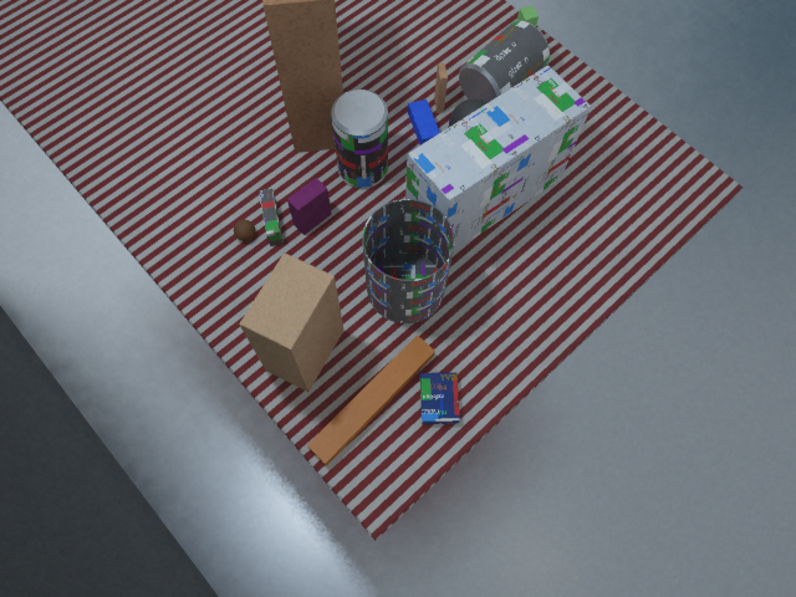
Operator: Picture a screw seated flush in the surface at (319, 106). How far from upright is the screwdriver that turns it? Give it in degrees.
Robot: 90
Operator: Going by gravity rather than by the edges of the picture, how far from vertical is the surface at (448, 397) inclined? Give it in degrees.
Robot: 90
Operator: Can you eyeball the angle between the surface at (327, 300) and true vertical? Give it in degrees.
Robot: 1
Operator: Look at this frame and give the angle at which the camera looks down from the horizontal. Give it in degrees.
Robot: 67
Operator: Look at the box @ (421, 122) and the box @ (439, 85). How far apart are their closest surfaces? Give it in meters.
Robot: 0.012
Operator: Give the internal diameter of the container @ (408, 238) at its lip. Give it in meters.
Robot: 0.095
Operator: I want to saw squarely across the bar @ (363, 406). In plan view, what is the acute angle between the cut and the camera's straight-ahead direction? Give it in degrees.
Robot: 47
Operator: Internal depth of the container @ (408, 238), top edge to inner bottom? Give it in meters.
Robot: 0.124
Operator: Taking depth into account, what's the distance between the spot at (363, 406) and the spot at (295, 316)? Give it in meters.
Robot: 0.162
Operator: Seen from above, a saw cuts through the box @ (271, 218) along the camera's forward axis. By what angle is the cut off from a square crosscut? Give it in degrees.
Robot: 77
